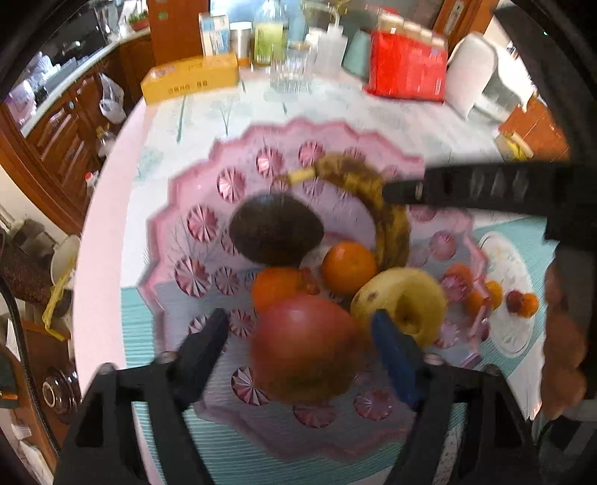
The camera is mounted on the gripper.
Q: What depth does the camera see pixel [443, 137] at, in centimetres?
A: About 36.5 cm.
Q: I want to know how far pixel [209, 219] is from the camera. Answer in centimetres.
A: Around 17.1 cm.
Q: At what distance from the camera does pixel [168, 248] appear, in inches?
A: 5.5 in from the camera.
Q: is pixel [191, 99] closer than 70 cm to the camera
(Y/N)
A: Y
